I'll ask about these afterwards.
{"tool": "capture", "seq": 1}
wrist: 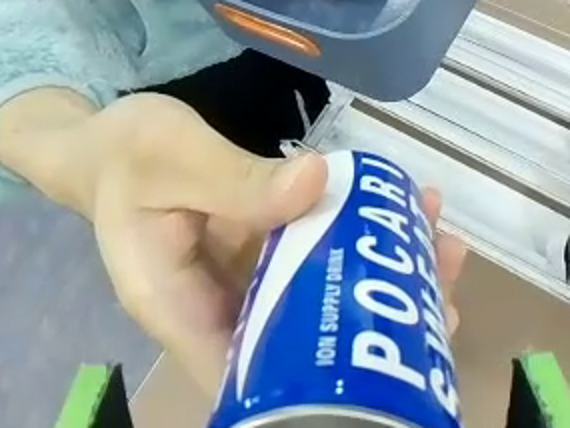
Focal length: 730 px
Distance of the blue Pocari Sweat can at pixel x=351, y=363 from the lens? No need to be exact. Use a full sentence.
The distance between the lens and the blue Pocari Sweat can at pixel x=351, y=363 is 5 in.
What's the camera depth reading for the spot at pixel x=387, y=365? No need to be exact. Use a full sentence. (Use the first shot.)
The camera sees the spot at pixel x=387, y=365 at a depth of 5 in.
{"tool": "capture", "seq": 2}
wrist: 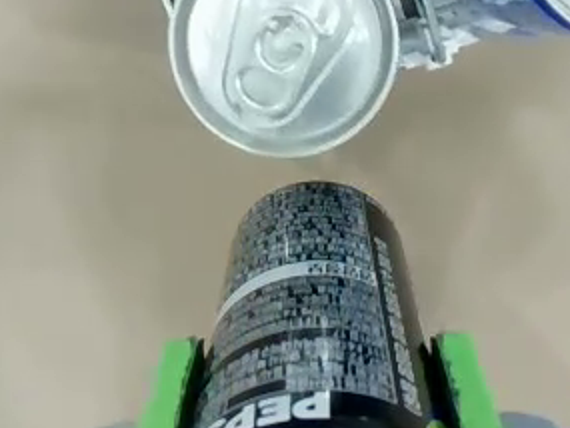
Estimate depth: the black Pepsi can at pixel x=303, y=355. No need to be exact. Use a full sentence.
Seen from the camera, the black Pepsi can at pixel x=303, y=355 lies at a depth of 5 in.
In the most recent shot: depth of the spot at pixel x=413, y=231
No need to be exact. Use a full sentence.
By my estimate, the spot at pixel x=413, y=231 is 12 in from the camera.
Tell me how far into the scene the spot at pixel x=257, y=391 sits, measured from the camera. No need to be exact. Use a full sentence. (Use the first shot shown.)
Measured from the camera, the spot at pixel x=257, y=391 is 5 in away.
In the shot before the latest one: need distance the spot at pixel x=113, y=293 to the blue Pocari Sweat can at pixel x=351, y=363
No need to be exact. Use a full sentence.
distance from the spot at pixel x=113, y=293 to the blue Pocari Sweat can at pixel x=351, y=363 is roughly 66 in
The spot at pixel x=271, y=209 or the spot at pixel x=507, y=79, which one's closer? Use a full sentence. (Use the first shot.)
Of the spot at pixel x=507, y=79 and the spot at pixel x=271, y=209, the one in front from the camera's view is the spot at pixel x=271, y=209.
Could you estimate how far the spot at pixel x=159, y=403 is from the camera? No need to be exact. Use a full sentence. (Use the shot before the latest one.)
The spot at pixel x=159, y=403 appears at a camera distance of 26 in.
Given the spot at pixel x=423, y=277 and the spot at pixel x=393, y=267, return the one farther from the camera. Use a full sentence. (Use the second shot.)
As for the spot at pixel x=423, y=277 and the spot at pixel x=393, y=267, the farther away is the spot at pixel x=423, y=277.
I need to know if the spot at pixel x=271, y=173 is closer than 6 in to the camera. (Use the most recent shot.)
nope
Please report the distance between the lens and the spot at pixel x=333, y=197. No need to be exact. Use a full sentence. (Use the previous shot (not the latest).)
From the lens, the spot at pixel x=333, y=197 is about 8 in away.
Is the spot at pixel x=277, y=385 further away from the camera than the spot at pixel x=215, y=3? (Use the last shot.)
nope
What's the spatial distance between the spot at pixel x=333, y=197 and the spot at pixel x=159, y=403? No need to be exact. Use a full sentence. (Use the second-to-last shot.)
The distance from the spot at pixel x=333, y=197 to the spot at pixel x=159, y=403 is 20 in.
